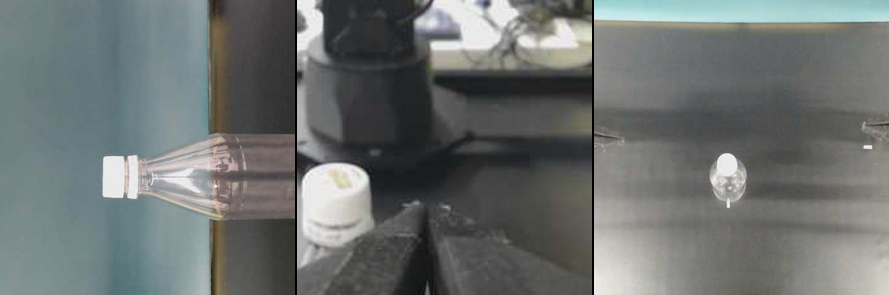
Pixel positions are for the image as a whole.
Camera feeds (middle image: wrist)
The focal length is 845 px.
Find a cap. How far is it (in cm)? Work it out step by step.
Pixel: (336, 204)
Endpoints: (301, 206), (371, 206)
Span in the image = 371 - 301 = 70 px
True span: about 3.1 cm
Distance from the camera = focal length * true span / span in the image = 845 * 3.1 / 70 = 37.4 cm
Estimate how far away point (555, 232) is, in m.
0.708
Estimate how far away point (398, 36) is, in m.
0.749
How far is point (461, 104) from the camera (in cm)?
89.6
